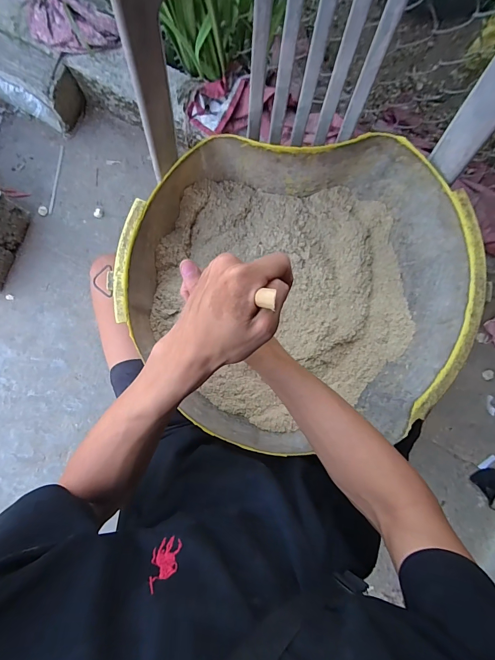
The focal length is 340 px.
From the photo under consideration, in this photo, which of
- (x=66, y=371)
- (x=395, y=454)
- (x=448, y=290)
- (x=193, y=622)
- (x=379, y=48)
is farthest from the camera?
(x=66, y=371)

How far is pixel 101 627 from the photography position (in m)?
0.17

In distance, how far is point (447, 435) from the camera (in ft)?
3.42

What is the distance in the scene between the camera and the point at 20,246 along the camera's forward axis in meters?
1.03

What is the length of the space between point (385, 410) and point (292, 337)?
0.17 meters

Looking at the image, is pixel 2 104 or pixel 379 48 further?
pixel 2 104

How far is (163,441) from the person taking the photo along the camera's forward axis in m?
0.46

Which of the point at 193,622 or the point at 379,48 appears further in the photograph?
the point at 379,48

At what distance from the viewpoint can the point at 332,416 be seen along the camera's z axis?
1.161 ft

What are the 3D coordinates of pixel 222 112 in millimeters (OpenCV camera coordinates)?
(-68, -516, 891)

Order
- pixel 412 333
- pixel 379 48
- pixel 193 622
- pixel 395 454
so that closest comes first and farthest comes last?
pixel 193 622, pixel 395 454, pixel 379 48, pixel 412 333

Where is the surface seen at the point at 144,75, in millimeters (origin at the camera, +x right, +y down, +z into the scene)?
(-107, -253, 369)

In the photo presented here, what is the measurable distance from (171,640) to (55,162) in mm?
1261

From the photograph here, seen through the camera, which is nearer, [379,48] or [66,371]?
[379,48]

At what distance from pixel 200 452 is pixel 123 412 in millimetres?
159

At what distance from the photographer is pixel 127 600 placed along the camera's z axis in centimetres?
19.0

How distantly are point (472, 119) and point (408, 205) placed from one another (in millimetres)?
118

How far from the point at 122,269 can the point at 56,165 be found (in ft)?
2.85

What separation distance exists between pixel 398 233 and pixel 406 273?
0.198 ft

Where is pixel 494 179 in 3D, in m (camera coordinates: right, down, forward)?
(0.647, -0.386, 1.026)

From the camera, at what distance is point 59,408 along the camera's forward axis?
101.8cm

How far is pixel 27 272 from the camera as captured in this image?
3.402 ft

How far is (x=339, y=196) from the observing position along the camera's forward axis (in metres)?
0.56
